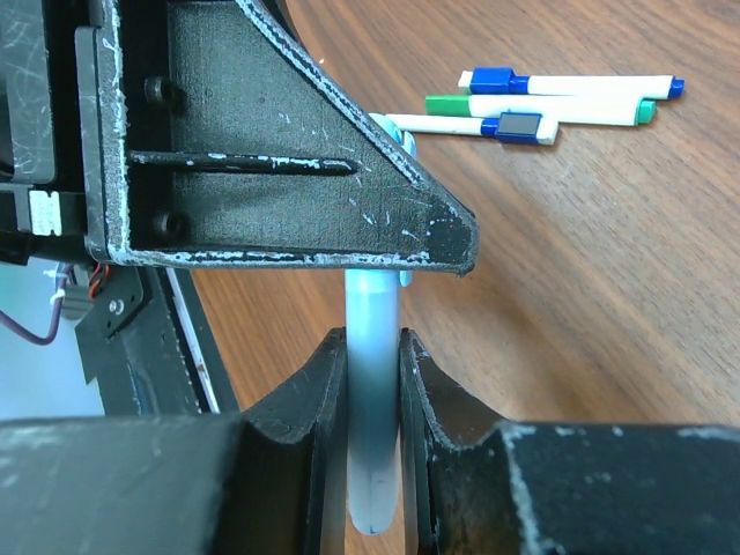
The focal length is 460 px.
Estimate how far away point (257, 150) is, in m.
0.106
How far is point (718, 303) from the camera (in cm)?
19.1
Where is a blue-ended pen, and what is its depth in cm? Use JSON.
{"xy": [483, 80], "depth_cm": 25.1}
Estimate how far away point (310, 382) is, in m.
0.097
